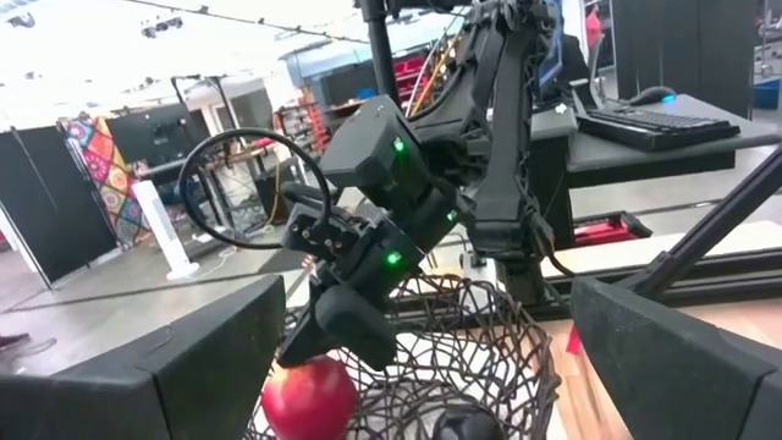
The remaining forward travel before the fingers are even with the basket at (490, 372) is 8.3 inches.
The sideways and vertical offset from the gripper's axis to the basket is 3.2 inches to the right and 8.2 inches down.
Compared with the jaws, the dark red apple at (308, 395) is off to the left.
